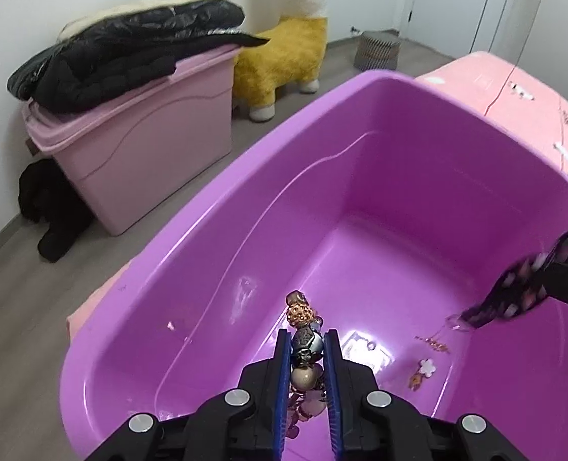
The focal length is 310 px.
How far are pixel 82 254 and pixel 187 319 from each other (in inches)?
39.56

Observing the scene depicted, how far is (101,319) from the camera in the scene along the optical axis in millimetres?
104

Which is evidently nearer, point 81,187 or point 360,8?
point 81,187

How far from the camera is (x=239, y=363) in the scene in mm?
256

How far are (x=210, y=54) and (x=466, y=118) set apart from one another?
0.82 metres

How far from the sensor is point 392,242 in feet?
1.19

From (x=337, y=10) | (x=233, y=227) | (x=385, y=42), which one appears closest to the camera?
(x=233, y=227)

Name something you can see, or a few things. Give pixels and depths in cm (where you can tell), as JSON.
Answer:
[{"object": "beaded bracelet", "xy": [305, 327]}, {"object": "purple tub", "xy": [206, 287], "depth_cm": 16.2}]

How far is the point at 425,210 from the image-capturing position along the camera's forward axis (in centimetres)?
32.5

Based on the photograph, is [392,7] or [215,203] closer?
[215,203]

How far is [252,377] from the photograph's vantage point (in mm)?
85

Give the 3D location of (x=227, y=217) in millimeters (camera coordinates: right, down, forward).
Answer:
(-28, -7, 154)

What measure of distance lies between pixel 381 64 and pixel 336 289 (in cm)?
180.8

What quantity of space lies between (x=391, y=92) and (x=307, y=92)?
1380mm

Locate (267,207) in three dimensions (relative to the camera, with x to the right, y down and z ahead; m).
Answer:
(-0.010, -0.014, 0.191)

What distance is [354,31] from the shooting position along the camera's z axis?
6.798 ft

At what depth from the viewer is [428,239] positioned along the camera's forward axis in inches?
13.59

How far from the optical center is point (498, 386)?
18.8 centimetres
